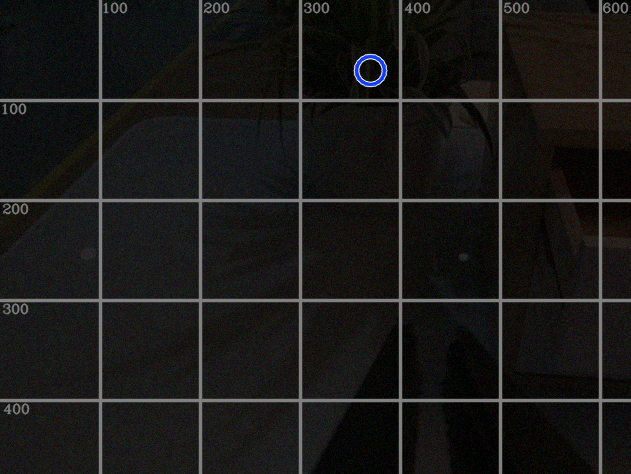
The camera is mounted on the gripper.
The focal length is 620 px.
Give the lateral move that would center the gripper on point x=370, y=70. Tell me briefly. 0.7 centimeters to the left, approximately.
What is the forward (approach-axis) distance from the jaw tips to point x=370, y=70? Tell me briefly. 41.3 centimeters ahead.
